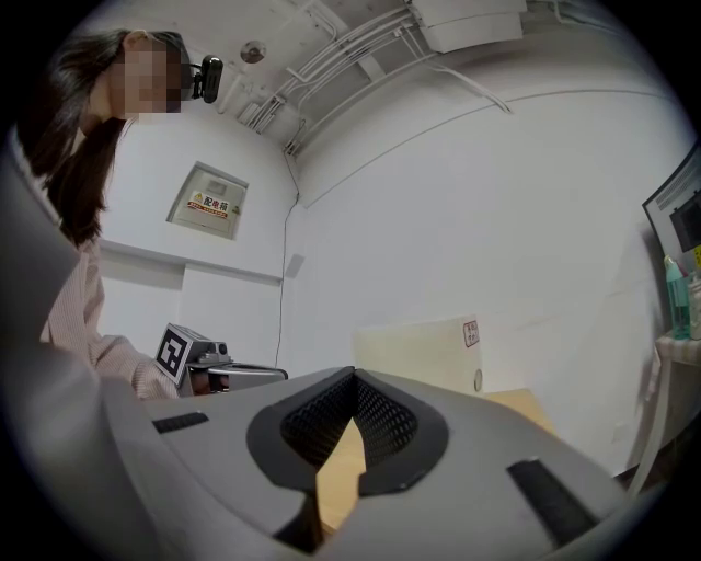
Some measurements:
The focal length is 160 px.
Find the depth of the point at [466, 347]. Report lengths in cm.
around 15.8 cm

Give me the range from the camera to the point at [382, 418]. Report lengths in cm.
around 7.4 cm

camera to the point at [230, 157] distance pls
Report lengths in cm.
around 95.3 cm

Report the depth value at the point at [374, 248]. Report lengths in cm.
around 85.6 cm

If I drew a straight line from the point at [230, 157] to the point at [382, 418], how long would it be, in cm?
around 169.9 cm

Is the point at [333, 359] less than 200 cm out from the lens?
yes

